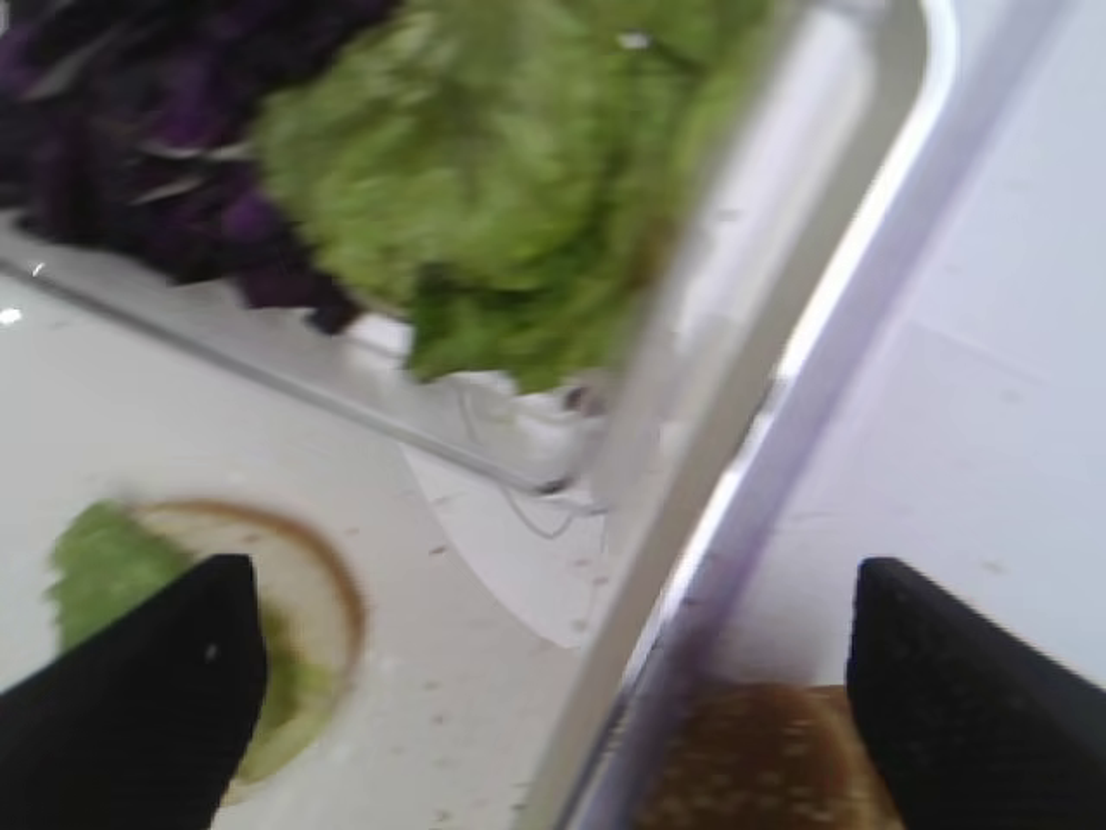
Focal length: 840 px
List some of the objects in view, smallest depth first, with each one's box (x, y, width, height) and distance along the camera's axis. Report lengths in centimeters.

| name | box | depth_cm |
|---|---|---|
| bread bun | [634, 685, 254, 145] | 18.2 |
| green lettuce | [252, 0, 517, 391] | 19.5 |
| purple cabbage | [0, 0, 399, 334] | 21.5 |
| bread bun | [130, 500, 235, 216] | 23.6 |
| clear plastic tray | [0, 2, 859, 510] | 23.7 |

